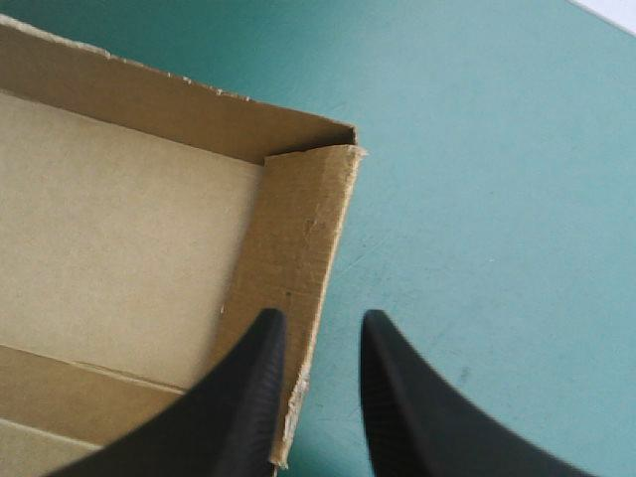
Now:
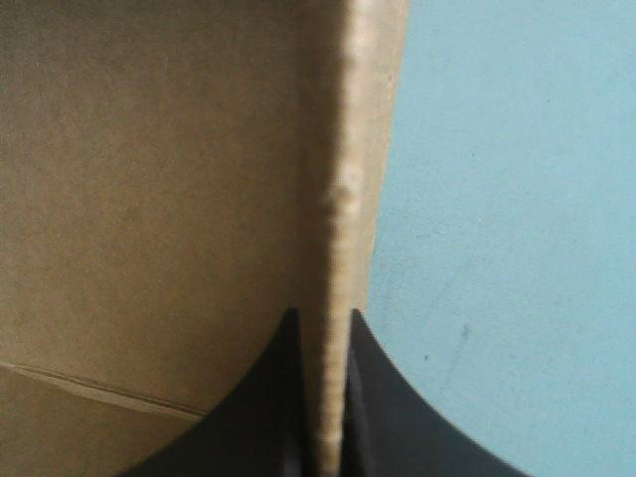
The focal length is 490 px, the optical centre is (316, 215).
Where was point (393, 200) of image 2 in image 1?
[405, 227]
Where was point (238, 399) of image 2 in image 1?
on the gripper
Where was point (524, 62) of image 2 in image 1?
[557, 100]
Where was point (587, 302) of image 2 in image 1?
[591, 358]
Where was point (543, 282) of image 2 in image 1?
[549, 332]
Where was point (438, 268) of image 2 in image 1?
[444, 305]
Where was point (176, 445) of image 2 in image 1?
on the gripper
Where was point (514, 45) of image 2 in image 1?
[549, 81]
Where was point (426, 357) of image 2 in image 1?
hidden
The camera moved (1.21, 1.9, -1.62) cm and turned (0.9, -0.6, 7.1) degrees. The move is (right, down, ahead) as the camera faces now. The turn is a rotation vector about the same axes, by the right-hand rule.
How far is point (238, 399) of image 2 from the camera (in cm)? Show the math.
In image 1: it moves with the camera, so can't triangulate
Depth ≈ 8.0 cm
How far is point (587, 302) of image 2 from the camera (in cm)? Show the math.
In image 1: (591, 358)
Lens distortion: small
Without the rotation = (591, 358) rotated by (-0.9, 0.6, -7.1) degrees = (615, 331)
Parallax in y = 331 - 302 = 29 px
Pixels from centre = 331 - 215 = 116 px
Depth = (focal length × move down - pixels from centre × move ahead) / parallax = (490 × 1.9 - 116 × (-1.62)) / 29 = (931 - (-187.92)) / 29 = 1118.92 / 29 = 38.6 cm
